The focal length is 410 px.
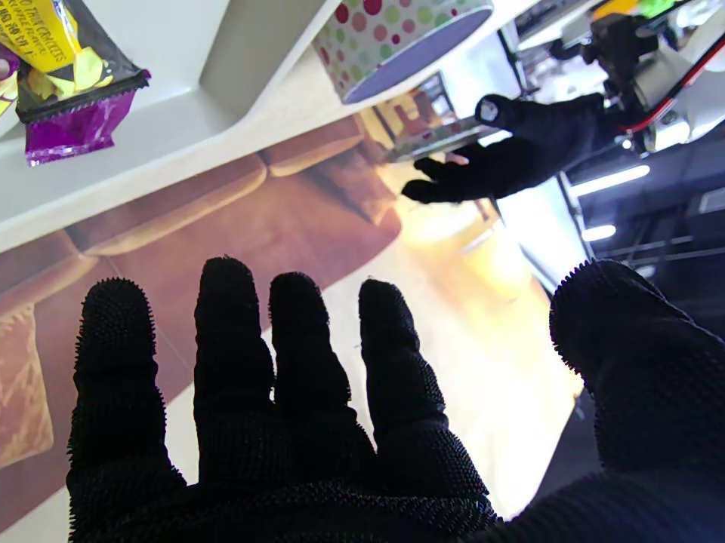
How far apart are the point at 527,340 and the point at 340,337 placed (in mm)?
657

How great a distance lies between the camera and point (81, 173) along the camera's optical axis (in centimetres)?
28.9

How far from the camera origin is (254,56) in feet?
0.879

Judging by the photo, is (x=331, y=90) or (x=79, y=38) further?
(x=331, y=90)

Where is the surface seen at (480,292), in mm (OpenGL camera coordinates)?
(339, -62, -1202)

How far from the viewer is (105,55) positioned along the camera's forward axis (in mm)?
174

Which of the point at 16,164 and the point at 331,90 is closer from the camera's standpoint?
the point at 16,164

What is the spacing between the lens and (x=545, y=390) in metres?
1.289

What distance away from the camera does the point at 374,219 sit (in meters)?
1.036

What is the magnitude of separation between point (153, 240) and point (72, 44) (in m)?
0.657

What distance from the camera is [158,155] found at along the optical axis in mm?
320

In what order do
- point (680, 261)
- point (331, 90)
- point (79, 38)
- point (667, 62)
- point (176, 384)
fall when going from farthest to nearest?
point (680, 261) > point (176, 384) > point (331, 90) > point (667, 62) > point (79, 38)

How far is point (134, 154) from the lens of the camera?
0.309m

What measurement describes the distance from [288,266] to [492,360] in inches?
25.72

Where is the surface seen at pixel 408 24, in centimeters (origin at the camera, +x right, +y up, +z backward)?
(3.2, 17.2, -28.9)

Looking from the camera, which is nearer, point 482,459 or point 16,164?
point 16,164

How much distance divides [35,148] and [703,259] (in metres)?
3.800

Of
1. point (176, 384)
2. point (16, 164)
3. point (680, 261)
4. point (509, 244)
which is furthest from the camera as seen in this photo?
point (680, 261)

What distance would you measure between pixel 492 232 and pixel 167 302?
945 millimetres

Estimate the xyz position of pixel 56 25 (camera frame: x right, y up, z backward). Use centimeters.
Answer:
(-11.1, 8.9, -14.4)

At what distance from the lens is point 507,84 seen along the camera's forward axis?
124.9cm

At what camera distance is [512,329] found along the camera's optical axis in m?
1.253

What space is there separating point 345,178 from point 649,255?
315.8 centimetres
